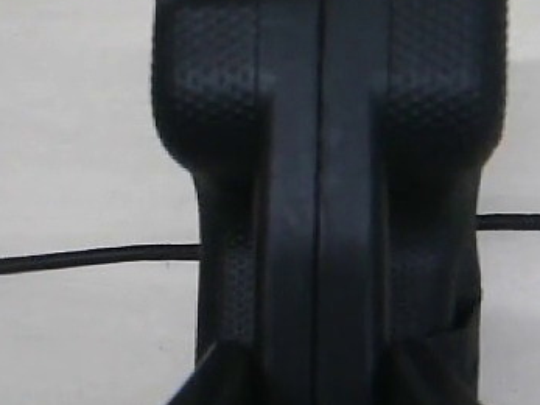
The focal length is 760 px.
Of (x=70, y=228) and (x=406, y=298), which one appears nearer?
(x=406, y=298)

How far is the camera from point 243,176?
124mm

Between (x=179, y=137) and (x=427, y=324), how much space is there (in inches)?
2.14

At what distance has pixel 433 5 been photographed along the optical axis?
0.374ft

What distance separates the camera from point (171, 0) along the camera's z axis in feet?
0.392

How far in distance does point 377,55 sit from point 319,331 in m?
0.041

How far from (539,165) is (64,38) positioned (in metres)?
0.229

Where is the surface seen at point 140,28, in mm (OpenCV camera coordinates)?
(-61, -82, 369)

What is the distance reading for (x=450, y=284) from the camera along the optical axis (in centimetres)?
13.6

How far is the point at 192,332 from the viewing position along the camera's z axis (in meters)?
0.341

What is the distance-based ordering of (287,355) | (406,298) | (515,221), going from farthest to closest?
(515,221) > (406,298) > (287,355)

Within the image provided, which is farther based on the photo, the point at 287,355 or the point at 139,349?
the point at 139,349

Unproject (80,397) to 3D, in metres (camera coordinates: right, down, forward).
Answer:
(-0.086, 0.088, 0.348)

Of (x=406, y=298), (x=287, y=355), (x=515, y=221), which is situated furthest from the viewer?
(x=515, y=221)

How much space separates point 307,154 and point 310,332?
0.026 metres

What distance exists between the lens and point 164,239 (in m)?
0.351

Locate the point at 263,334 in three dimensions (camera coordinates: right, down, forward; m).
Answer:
(-0.001, 0.019, 0.110)

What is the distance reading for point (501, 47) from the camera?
116mm

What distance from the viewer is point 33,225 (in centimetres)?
36.6

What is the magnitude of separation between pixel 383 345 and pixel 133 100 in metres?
0.276

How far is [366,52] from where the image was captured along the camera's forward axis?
0.113 meters

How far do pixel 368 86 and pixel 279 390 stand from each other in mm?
46

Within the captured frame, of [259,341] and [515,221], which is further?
[515,221]
